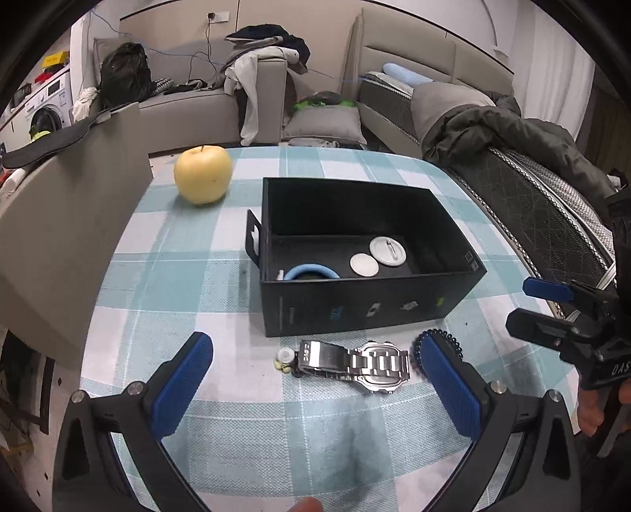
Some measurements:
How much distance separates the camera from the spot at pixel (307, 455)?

roughly 12.6 centimeters

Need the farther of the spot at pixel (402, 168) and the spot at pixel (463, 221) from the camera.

the spot at pixel (402, 168)

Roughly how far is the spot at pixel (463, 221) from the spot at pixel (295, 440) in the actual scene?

roughly 37.6 centimeters

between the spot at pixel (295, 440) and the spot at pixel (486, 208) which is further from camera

the spot at pixel (486, 208)

